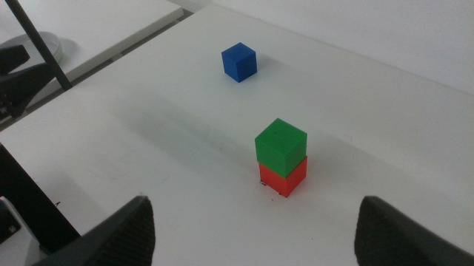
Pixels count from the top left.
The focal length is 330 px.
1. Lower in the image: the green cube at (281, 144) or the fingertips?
the fingertips
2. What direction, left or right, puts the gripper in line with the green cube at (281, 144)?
right
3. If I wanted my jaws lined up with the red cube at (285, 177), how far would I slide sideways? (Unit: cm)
right 6 cm
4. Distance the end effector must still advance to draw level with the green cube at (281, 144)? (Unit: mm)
301 mm
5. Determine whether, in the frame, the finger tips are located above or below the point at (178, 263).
above
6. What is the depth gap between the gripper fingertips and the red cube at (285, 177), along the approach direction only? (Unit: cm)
31 cm
